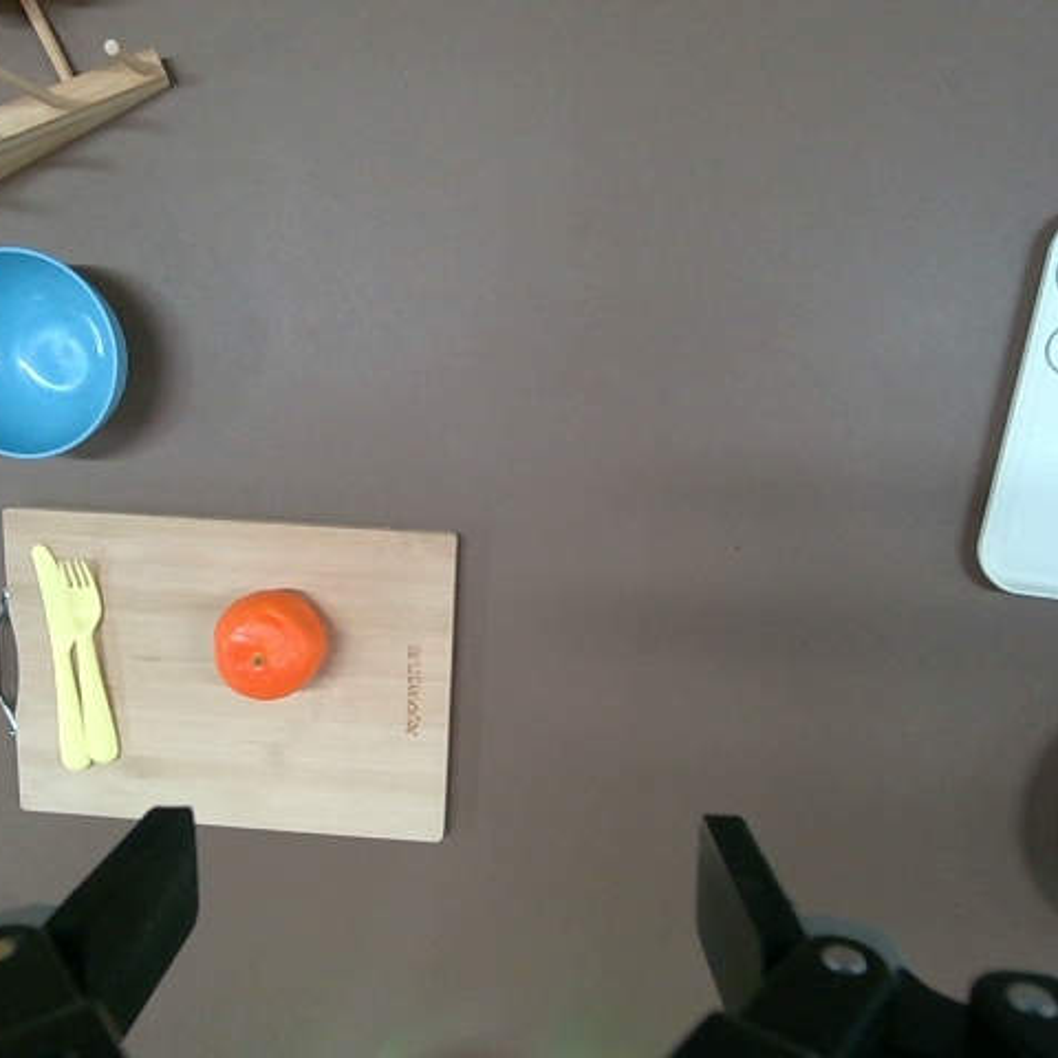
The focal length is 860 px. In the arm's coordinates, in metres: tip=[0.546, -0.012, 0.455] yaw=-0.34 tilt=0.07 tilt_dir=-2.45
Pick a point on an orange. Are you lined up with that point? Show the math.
Orange: pixel (272, 638)
Where the gripper would land: (511, 531)
Error right in the picture ≈ -0.160 m
Error up in the picture ≈ -0.061 m
Picture right, in the arm's axes = (cos(yaw), sin(yaw)) = (cos(-0.34), sin(-0.34)) = (0.943, -0.333)
Picture up, in the arm's axes = (-sin(yaw), cos(yaw)) = (0.333, 0.943)
Move = error right × picture right + error up × picture up = -0.160 × (0.943, -0.333) + (-0.061) × (0.333, 0.943) = (-0.171, -0.004) m
Goal = tip + move = (0.546, -0.012) + (-0.171, -0.004) = (0.375, -0.016) m
Length of the move = √((-0.171)² + (-0.004)²) = 0.171 m
Lined up (within 0.02 m)? 0.171 ≥ 0.02, so no
